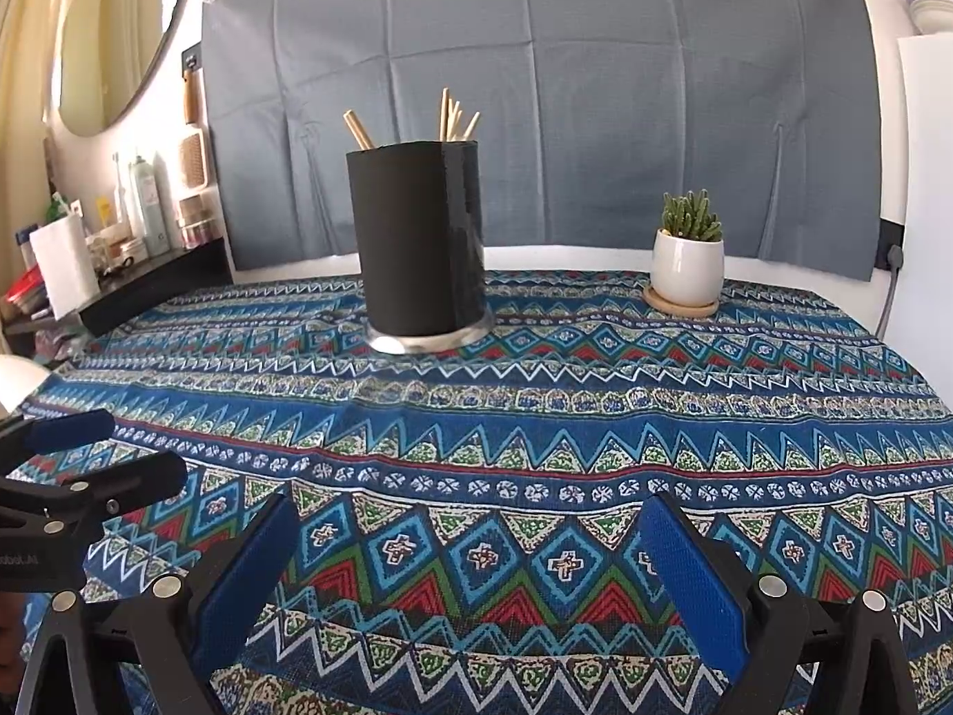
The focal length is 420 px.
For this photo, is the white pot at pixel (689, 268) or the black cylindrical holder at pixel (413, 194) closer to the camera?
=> It's the black cylindrical holder.
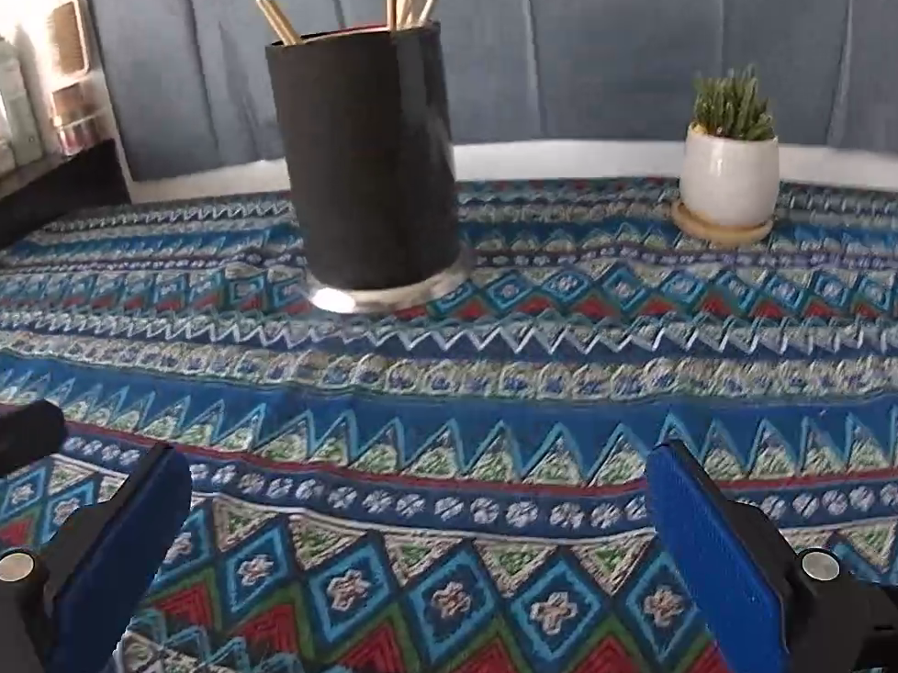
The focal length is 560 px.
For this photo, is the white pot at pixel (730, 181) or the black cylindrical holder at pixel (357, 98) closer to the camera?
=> It's the black cylindrical holder.
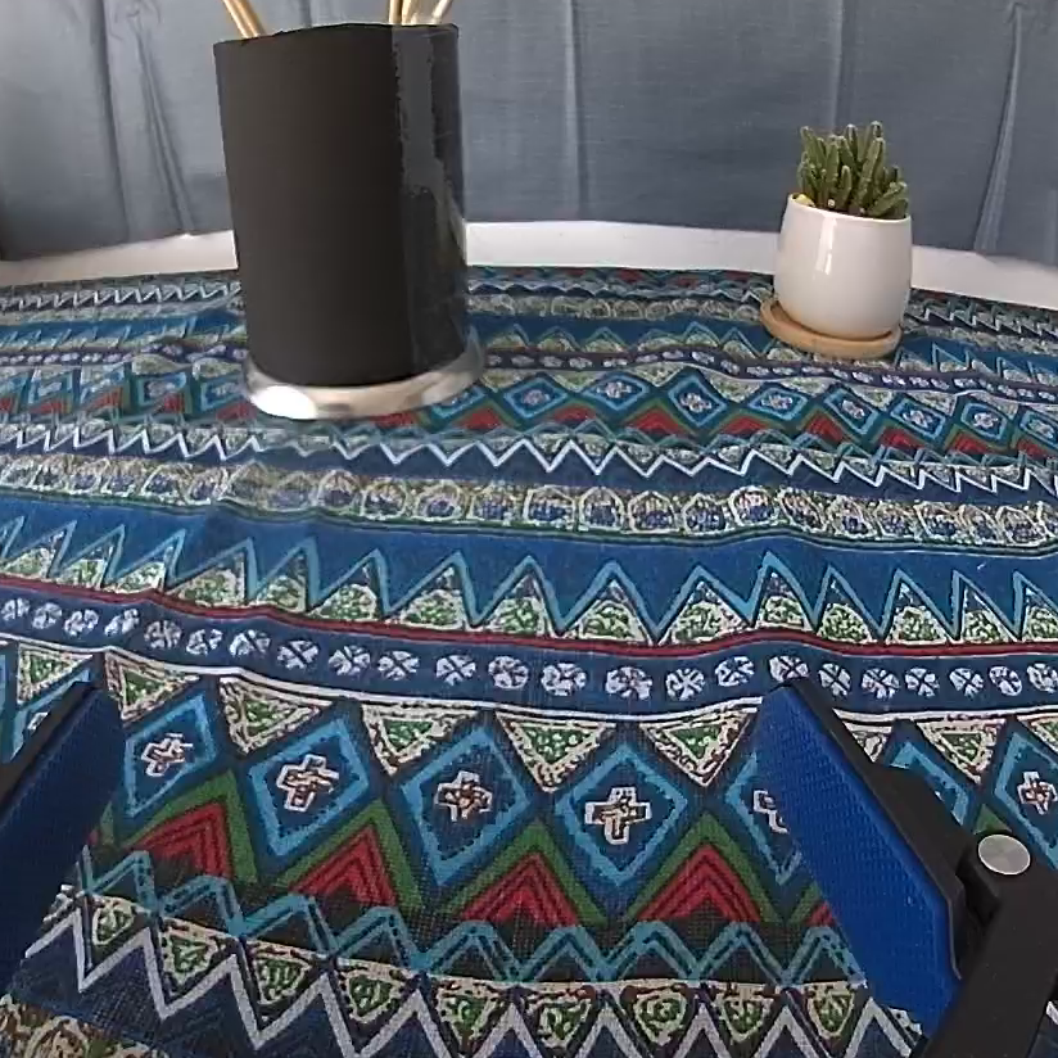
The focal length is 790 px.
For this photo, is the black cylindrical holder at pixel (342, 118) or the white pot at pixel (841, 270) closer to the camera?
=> It's the black cylindrical holder.
